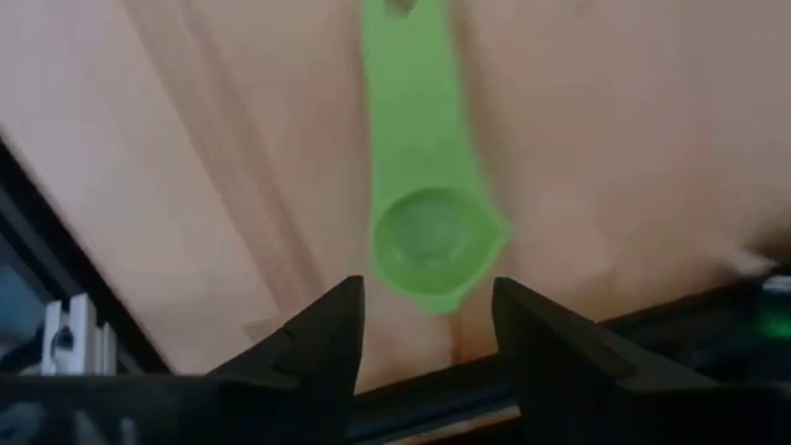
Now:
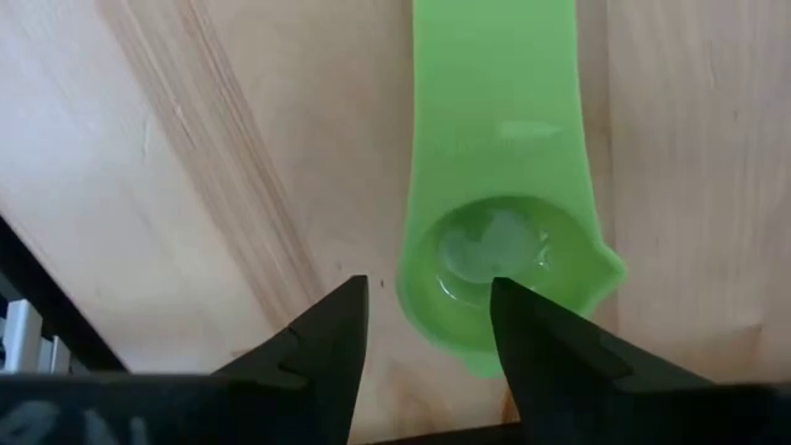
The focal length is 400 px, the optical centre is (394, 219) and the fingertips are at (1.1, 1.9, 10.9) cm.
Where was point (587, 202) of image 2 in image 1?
[478, 184]
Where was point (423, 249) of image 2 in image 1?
[380, 231]
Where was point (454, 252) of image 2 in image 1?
[403, 232]
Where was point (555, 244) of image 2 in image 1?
[464, 219]
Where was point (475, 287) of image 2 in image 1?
[419, 255]
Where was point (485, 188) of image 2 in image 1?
[416, 187]
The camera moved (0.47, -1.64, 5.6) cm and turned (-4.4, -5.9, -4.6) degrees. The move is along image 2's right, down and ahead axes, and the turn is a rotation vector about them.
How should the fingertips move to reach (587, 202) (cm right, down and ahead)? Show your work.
Same point in image 1: (478, 184)
Lens distortion: small
Without the rotation = (478, 184) rotated by (4.4, 5.9, 4.6) degrees = (527, 160)
Disparity in x = 527 - 587 = -60 px
Pixels from centre = 527 - 394 = 133 px
Depth = (focal length * move right - pixels from centre * move ahead) / disparity = (400 * 0.47 - 133 * 5.6) / (-60) = (188 - 744.8) / (-60) = -556.8 / (-60) = 9.3 cm
Right of the camera = (x - centre x) * depth / focal length = (587 - 394) * 9.3 / 400 = 4.5 cm
Down from the camera = (y - centre y) * depth / focal length = (202 - 219) * 9.3 / 400 = -0.4 cm
From the fingertips = (right, down, depth) - fingertips = (4.5, -0.4, 9.3) - (1.1, 1.9, 10.9) = (3.4, -2.3, -1.6) cm
Would closing now pinch that exact spot? no
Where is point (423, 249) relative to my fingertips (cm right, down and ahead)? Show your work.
Same point in image 1: (380, 231)
Lens distortion: small
Without the rotation = (380, 231) rotated by (4.4, 5.9, 4.6) degrees = (422, 201)
Disparity in y = 201 - 249 = -48 px
Pixels from centre = 201 - 219 = -18 px
Depth = (focal length * move down - pixels from centre * move ahead) / disparity = (400 * (-1.64) - (-18) * 5.6) / (-48) = (-656 - (-100.8)) / (-48) = -555.2 / (-48) = 11.6 cm
Right of the camera = (x - centre x) * depth / focal length = (423 - 394) * 11.6 / 400 = 0.8 cm
Down from the camera = (y - centre y) * depth / focal length = (249 - 219) * 11.6 / 400 = 0.9 cm
From the fingertips = (right, down, depth) - fingertips = (0.8, 0.9, 11.6) - (1.1, 1.9, 10.9) = (-0.3, -1.0, 0.7) cm
Would closing now pinch that exact spot? maybe
